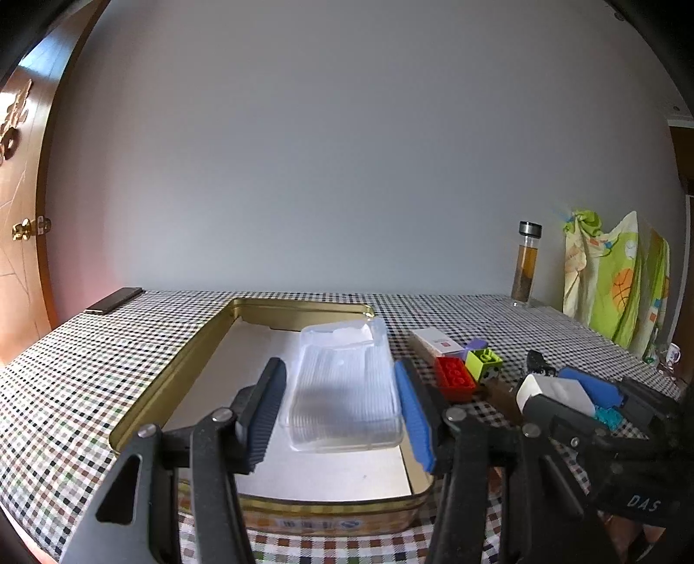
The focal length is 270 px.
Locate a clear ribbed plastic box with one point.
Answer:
(347, 390)

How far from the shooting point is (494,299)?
595 mm

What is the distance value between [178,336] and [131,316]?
0.149m

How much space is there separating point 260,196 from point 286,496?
0.520 m

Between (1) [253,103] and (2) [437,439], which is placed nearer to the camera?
(2) [437,439]

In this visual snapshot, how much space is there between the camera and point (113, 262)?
1.650 feet

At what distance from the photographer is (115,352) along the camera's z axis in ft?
0.845

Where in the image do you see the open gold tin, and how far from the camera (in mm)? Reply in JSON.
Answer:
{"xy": [182, 364], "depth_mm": 207}

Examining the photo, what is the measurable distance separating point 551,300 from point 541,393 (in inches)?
31.11

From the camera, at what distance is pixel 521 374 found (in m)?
0.274

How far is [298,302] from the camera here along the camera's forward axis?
0.354 m

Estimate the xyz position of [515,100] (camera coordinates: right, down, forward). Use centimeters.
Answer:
(49.7, -55.1, 46.5)

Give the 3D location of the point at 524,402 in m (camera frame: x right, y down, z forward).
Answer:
(0.107, 0.062, 0.116)

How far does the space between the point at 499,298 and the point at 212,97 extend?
0.858 m

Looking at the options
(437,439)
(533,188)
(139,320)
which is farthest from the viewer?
(533,188)

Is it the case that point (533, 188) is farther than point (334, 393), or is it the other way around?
point (533, 188)

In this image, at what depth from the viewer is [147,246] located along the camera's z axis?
0.506 meters

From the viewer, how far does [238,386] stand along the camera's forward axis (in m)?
0.234

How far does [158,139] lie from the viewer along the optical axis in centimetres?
43.3
